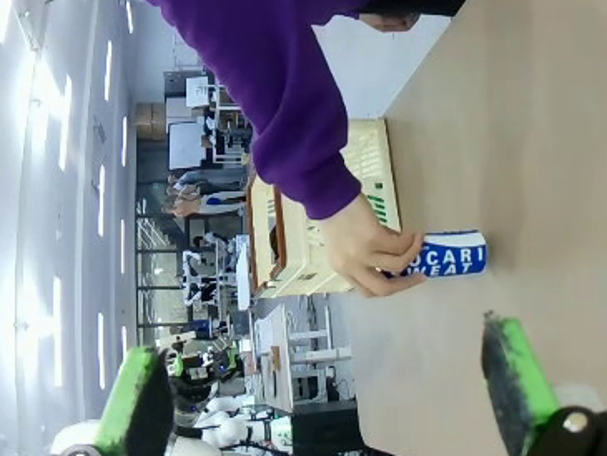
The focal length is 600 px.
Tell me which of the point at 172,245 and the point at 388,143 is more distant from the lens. point at 172,245
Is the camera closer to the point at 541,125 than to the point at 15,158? yep
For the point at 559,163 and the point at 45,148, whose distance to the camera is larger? point at 45,148
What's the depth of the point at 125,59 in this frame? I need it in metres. 4.82
